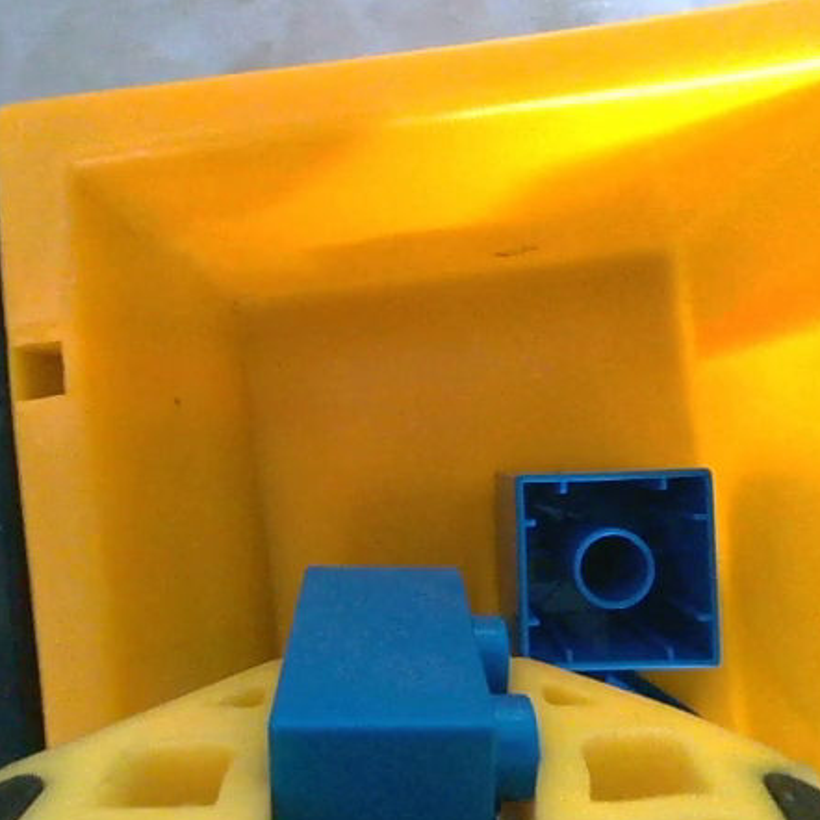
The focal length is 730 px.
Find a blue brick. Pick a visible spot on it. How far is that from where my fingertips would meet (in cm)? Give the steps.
Where the fingertips would meet: pixel (387, 699), depth ≈ 9.3 cm
Blue brick: pixel (383, 713), depth ≈ 6.3 cm
Forward = object depth - fingertip depth = 6.3 - 9.3 = -3.0 cm
Right of the fingertips ≈ -0.1 cm
Down from the fingertips ≈ -1.0 cm
Total distance = √(forward² + right² + down²) = √((-3.0)² + (-0.1)² + (-1.0)²) = 3.2 cm
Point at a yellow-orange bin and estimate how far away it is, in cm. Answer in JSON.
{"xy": [160, 435], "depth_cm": 11.1}
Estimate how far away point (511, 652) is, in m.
0.129
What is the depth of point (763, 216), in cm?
11.6
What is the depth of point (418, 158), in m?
0.099
